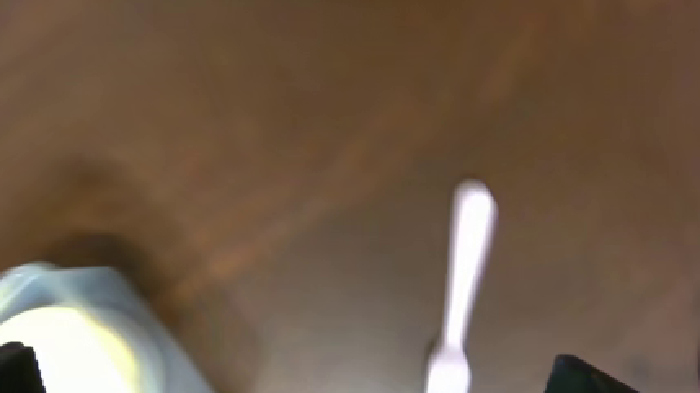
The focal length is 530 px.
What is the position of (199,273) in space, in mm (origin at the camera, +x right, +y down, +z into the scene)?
(-106, 54, 365)

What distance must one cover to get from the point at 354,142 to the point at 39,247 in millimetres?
247

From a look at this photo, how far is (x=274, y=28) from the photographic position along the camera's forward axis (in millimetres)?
364

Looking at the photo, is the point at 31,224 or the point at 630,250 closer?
the point at 630,250

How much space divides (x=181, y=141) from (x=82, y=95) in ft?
0.282

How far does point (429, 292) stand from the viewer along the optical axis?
356 millimetres

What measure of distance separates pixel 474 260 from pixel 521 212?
0.043m

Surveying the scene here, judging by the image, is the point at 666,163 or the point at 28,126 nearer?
the point at 666,163

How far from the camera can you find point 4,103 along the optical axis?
1.229 ft

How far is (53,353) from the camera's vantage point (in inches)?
13.35

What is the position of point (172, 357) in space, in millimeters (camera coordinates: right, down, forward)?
(-126, 114, 361)

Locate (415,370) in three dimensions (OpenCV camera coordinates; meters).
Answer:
(0.042, 0.115, 0.356)

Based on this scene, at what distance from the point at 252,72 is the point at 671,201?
0.279 metres

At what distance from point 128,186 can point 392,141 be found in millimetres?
191

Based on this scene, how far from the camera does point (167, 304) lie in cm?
36.6

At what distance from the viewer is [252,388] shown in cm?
36.2

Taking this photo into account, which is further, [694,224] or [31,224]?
[31,224]

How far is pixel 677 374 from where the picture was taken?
34.7 cm

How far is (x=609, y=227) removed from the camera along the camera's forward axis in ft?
1.150

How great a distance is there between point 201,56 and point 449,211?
202 mm

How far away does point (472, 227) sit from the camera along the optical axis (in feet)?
1.157
